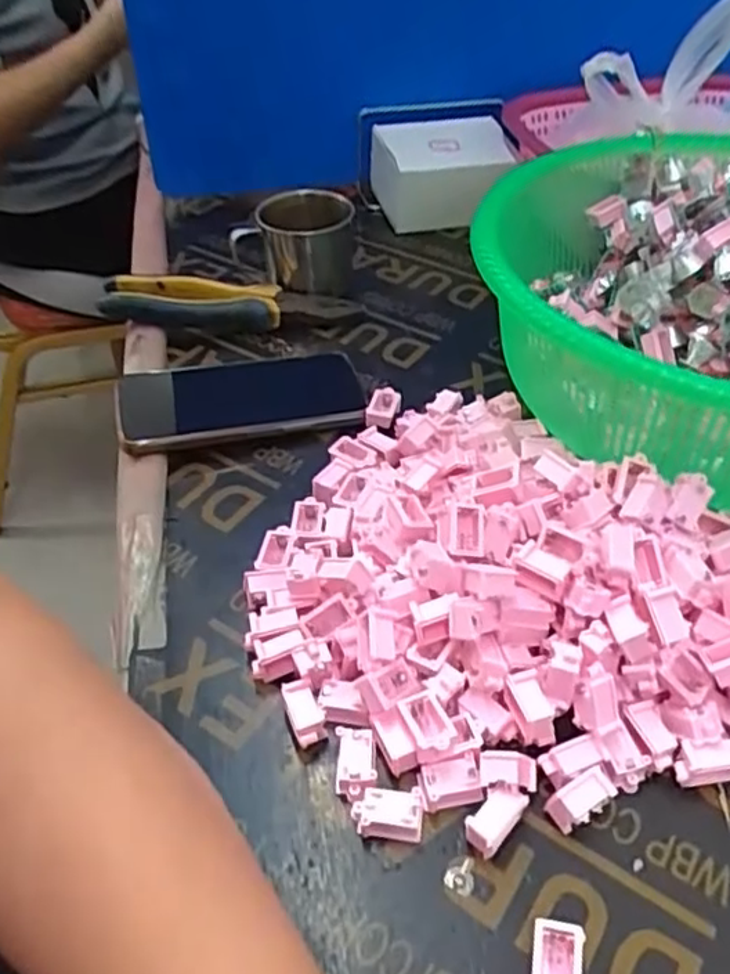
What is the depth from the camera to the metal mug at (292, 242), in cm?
62.1
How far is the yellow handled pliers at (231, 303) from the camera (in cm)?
59.1
